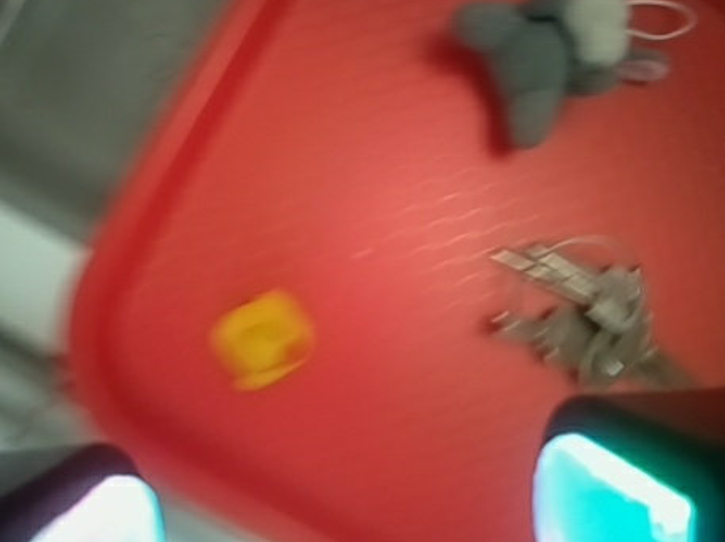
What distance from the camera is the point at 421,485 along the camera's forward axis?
0.214 m

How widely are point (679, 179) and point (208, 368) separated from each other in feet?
0.702

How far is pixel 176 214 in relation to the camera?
20.9 cm

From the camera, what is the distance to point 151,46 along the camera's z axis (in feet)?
0.695

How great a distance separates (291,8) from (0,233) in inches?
5.94

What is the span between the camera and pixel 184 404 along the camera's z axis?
0.209 m

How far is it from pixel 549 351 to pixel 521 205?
6.1cm

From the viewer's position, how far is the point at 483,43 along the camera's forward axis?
18.7 centimetres

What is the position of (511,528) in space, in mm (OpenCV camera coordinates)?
(64, 110, 217)

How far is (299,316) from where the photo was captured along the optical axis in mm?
211

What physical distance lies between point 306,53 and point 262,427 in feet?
0.501

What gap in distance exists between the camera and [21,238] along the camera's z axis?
0.209 metres

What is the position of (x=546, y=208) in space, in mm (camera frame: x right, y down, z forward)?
(76, -26, 217)

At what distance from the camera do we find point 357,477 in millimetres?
213

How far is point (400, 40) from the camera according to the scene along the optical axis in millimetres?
214

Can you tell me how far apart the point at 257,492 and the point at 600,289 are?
16.0cm

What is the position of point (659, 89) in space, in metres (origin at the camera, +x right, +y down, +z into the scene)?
(0.127, -0.078, 0.221)

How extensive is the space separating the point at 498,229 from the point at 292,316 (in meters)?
0.091
